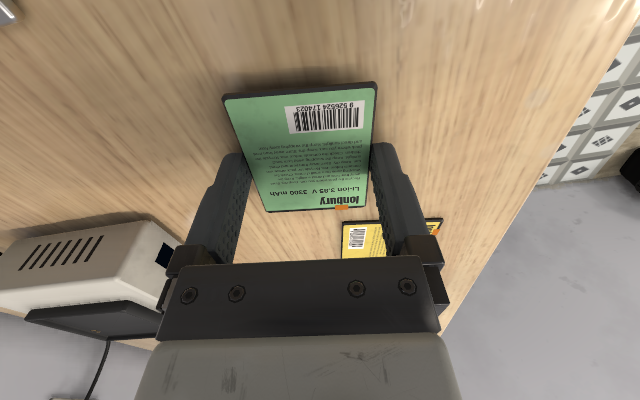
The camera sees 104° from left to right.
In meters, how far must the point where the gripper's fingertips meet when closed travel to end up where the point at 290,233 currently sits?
0.090

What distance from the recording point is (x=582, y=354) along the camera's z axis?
0.993m

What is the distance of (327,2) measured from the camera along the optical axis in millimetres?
90

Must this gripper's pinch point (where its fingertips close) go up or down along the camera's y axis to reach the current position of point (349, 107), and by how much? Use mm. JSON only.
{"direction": "up", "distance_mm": 17}

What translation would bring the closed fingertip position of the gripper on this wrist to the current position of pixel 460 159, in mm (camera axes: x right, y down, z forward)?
(87, -3, 17)

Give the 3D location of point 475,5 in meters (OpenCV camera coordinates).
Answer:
(0.056, -0.070, 0.091)

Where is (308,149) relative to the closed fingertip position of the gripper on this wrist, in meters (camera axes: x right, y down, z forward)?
(0.000, -0.003, -0.010)

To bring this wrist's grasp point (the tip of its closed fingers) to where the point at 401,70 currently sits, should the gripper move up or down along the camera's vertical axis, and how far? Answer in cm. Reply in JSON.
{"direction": "up", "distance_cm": 3.5}

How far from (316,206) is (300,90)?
71 mm

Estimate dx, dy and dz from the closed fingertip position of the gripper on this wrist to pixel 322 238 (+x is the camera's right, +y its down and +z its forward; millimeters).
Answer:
(8, 52, 81)

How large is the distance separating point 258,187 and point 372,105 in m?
0.073

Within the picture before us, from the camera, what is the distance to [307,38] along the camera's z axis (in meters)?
0.098

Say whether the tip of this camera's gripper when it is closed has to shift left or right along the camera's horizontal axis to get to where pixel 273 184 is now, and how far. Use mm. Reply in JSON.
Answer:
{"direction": "left", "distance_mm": 19}

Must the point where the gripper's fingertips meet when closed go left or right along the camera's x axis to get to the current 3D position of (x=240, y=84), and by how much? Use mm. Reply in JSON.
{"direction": "left", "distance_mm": 30}

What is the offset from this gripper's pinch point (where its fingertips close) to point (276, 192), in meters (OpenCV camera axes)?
(-0.019, 0.016, 0.012)

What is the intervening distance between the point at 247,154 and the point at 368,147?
0.058 meters

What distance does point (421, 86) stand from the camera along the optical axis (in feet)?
0.371

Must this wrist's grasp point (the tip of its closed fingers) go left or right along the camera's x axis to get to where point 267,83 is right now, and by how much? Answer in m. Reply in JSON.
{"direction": "left", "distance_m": 0.018}

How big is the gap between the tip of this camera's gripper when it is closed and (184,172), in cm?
7.9

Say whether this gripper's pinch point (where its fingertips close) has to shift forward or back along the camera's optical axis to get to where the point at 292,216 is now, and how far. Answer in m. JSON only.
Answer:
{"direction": "forward", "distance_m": 0.057}
